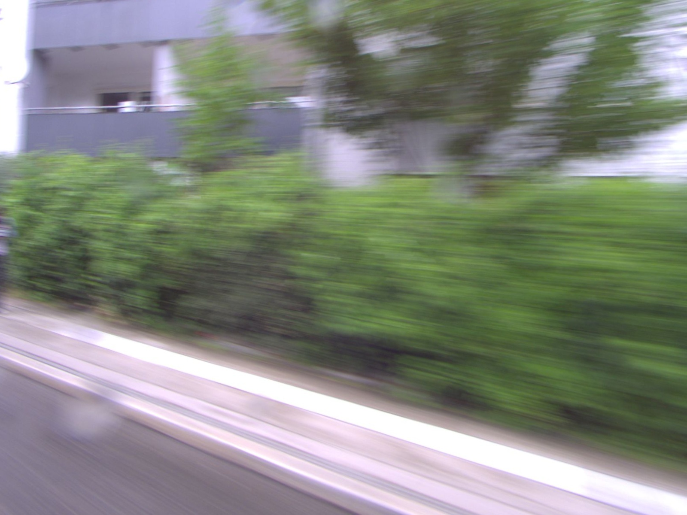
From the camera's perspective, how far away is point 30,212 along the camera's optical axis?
722 cm

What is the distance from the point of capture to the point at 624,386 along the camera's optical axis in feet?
12.7

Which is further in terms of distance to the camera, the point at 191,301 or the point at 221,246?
the point at 191,301

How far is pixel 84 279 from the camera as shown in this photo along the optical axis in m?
7.24

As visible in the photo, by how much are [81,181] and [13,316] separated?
221 cm

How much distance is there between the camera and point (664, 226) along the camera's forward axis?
366 centimetres

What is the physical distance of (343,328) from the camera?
4.66 m

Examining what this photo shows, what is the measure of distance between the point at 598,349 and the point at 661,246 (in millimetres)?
1019

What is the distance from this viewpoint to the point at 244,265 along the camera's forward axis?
18.6ft

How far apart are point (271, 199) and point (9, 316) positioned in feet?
14.6

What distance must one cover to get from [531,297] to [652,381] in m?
1.16

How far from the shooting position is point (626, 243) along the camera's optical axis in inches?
145

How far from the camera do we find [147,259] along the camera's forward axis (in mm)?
6424

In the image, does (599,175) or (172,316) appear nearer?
(599,175)

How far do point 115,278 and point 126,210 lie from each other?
111 centimetres

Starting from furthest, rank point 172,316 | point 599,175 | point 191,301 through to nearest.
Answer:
1. point 172,316
2. point 191,301
3. point 599,175

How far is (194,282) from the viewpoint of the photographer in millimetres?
6037

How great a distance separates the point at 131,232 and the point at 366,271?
3.70 m

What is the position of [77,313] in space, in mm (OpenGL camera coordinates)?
(-4448, -908, -7050)

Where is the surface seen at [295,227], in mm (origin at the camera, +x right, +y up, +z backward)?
(-594, 352, -5209)

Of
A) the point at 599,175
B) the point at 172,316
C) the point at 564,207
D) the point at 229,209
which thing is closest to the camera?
the point at 599,175

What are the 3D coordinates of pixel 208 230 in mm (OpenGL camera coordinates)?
(-1820, 350, -5741)
